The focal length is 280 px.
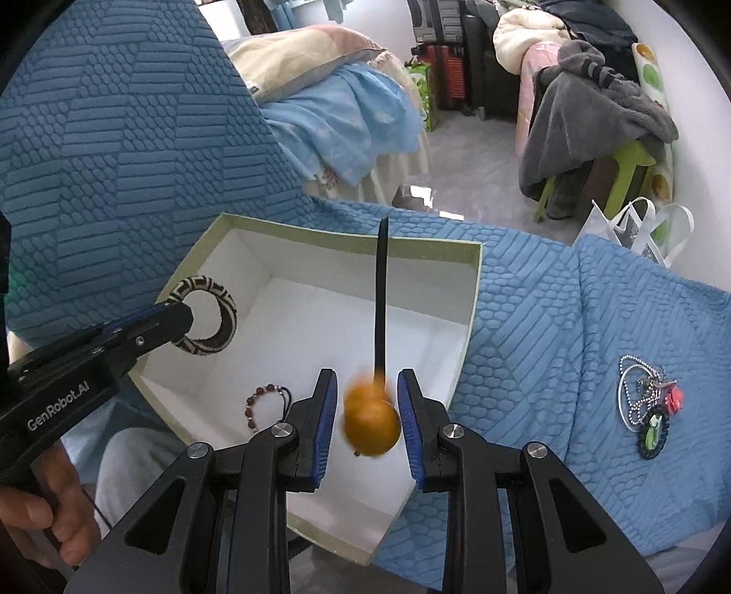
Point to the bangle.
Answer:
(205, 320)

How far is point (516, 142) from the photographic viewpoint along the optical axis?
3.070 feet

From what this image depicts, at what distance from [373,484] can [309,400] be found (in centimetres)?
14.5

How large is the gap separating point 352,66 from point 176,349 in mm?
556

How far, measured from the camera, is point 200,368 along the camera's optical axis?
25.8 centimetres

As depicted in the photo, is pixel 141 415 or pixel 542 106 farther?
pixel 542 106

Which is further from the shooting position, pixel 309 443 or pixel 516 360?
pixel 516 360

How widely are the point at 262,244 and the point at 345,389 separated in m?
0.157

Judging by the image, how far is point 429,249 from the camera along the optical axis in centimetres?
16.4

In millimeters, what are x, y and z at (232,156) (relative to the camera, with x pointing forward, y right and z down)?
(247, -139, -160)

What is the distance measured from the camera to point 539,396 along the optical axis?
0.188 m

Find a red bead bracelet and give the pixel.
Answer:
[267,404]

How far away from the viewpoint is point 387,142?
1.737 feet

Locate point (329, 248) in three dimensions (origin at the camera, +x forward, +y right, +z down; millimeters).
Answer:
(207, -25, -43)

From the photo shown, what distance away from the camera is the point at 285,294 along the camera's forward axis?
309 millimetres

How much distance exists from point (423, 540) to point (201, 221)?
34.6cm

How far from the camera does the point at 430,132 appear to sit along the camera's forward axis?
1.159 metres

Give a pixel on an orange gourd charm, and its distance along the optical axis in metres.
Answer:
(370, 421), 0.097 metres

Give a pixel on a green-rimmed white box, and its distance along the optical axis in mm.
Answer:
[347,238], 183 mm

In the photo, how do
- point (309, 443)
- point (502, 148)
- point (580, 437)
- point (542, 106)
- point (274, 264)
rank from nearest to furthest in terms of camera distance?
point (309, 443)
point (580, 437)
point (274, 264)
point (542, 106)
point (502, 148)

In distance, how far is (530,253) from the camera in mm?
259
